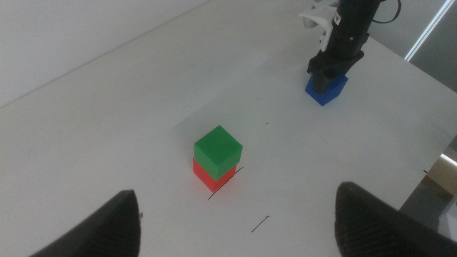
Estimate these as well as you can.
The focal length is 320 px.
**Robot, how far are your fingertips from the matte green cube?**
roughly 330 millimeters

